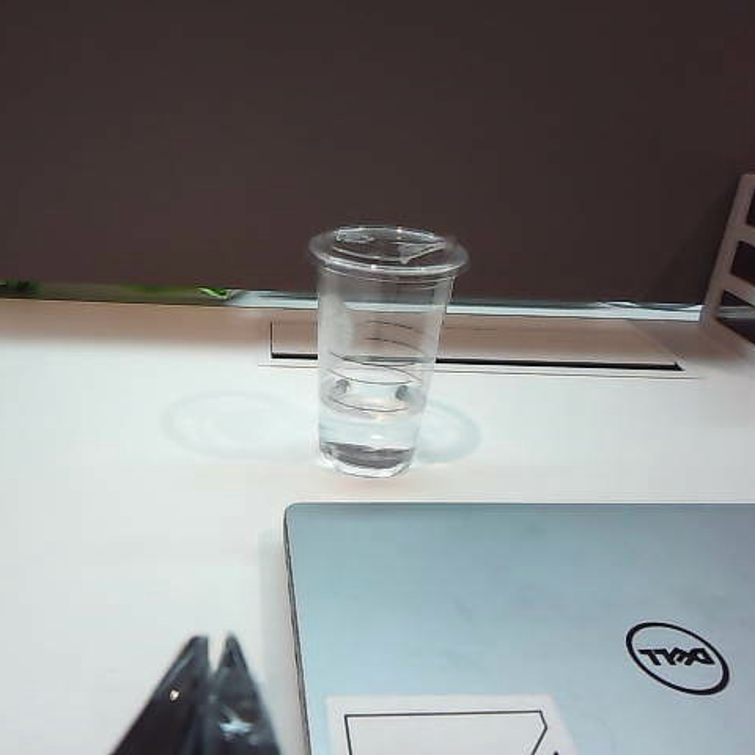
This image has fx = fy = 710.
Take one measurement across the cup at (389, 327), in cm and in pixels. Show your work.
True size ~ 15.9 cm
Edge pixels: (389, 227), (389, 475)
Size in the image = 475 - 227 = 248 px
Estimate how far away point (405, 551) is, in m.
0.360
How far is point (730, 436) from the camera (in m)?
0.538
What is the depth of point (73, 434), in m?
0.489
